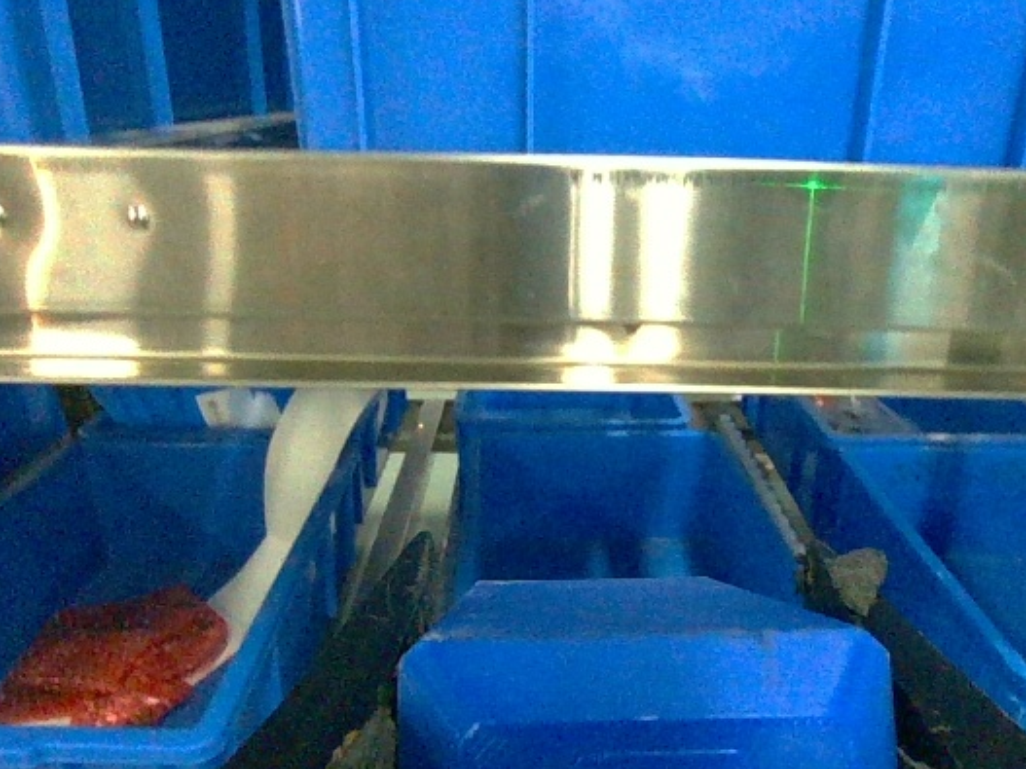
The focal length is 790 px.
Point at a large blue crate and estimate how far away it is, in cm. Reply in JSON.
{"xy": [575, 707], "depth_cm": 6.3}
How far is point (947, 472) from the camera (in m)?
0.994
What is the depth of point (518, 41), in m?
0.299
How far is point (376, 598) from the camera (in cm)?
8.4
